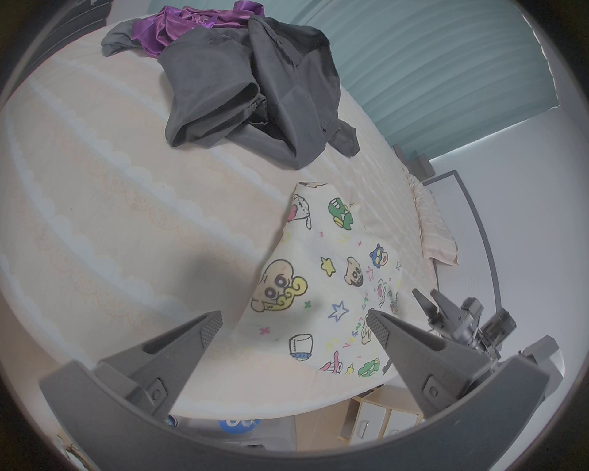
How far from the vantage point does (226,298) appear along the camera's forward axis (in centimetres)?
12.4

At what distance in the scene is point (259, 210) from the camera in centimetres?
17.0

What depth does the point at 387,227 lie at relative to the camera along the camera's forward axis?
16.25 inches

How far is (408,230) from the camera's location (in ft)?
1.913

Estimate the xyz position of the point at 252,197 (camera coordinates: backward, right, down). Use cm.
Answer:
(-16.9, -4.6, -4.2)

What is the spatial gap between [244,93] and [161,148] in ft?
0.311

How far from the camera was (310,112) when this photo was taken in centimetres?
19.4

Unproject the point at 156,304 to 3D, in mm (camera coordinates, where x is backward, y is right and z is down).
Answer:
(-88, -102, 51)

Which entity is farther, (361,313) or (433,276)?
(433,276)

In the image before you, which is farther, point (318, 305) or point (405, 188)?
point (405, 188)

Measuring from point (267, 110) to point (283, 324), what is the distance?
0.769 feet

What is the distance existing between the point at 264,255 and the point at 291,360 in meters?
0.117

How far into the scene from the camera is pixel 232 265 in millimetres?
136

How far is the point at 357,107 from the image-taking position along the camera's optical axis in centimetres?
79.1

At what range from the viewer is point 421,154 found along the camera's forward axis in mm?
1330

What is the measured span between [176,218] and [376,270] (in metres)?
0.279

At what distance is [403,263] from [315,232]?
43.1cm

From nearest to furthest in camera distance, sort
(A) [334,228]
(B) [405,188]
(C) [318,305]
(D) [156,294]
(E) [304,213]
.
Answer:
1. (D) [156,294]
2. (C) [318,305]
3. (E) [304,213]
4. (A) [334,228]
5. (B) [405,188]

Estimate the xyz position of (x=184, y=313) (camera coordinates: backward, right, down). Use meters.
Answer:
(-0.100, -0.084, 0.059)

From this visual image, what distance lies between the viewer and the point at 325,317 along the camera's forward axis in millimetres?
142

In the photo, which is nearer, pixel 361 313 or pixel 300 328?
pixel 300 328

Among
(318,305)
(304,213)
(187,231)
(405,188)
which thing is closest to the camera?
(187,231)

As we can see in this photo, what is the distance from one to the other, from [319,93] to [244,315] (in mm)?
354
